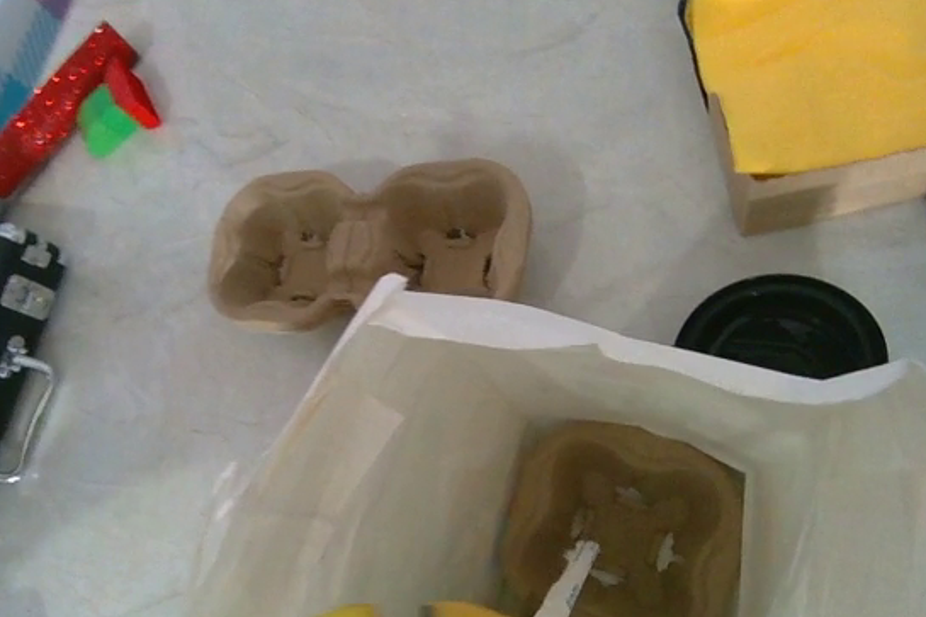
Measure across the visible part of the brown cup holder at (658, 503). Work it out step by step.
Actual size ≈ 10.9 cm
Opposite edges: (510, 505), (737, 577)
Size in the image = √((737 − 510)² + (577 − 505)²) = 238 px
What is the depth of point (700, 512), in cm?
32.8
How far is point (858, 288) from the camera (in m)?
0.35
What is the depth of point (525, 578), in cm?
34.4
